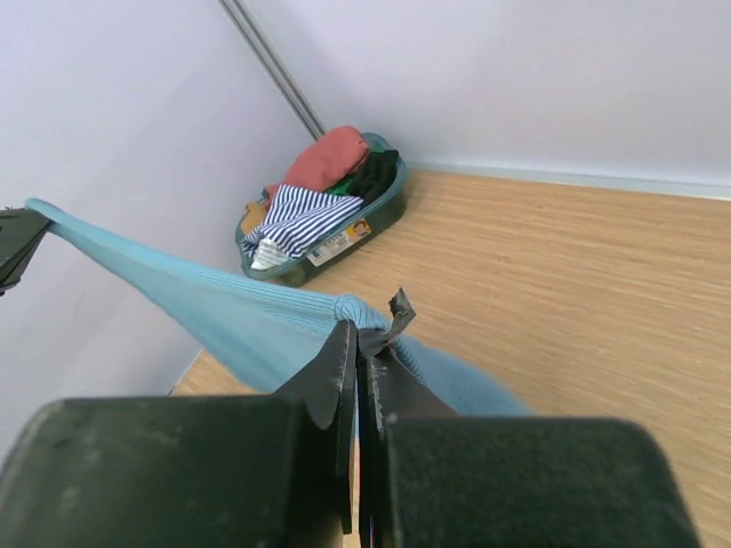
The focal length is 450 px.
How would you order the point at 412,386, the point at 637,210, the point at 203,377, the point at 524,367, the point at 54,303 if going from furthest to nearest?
the point at 203,377 → the point at 54,303 → the point at 637,210 → the point at 524,367 → the point at 412,386

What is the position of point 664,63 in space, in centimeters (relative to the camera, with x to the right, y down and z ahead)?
(34.6, -24.5, 51.6)

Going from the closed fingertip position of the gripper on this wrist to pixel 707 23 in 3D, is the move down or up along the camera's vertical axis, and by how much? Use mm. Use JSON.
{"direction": "up", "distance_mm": 279}

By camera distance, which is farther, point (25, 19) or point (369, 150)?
point (369, 150)

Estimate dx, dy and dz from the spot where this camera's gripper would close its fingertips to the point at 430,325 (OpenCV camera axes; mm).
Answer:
(99, 62, 535)

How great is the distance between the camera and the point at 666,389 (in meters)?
0.492

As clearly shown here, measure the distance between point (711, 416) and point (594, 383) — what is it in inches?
4.43

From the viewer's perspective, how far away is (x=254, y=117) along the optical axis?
93.6cm

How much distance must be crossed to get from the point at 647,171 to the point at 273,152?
716mm

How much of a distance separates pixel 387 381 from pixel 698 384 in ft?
1.768

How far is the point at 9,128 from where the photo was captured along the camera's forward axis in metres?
0.656

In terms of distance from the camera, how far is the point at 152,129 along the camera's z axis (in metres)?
0.799

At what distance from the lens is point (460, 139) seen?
0.813 metres

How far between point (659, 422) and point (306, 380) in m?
0.527

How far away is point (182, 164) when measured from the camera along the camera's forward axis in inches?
33.56

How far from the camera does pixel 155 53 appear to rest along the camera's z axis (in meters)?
0.771

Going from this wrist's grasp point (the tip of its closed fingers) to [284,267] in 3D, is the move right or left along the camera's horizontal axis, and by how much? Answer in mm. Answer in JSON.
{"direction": "left", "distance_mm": 146}

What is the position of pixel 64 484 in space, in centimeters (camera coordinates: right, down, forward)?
(-2.1, 1.4, 3.0)

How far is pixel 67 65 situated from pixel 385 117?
0.537 meters

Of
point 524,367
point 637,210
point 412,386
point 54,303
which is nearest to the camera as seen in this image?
point 412,386

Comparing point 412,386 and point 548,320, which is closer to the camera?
point 412,386

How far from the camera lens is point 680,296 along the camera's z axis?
0.540 meters

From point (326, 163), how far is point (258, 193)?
200 millimetres

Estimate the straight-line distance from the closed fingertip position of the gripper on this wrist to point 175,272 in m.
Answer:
0.176

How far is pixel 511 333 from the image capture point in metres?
0.616

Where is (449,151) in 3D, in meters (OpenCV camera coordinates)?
(0.158, -0.234, 0.857)

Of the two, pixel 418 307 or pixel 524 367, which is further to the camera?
pixel 418 307
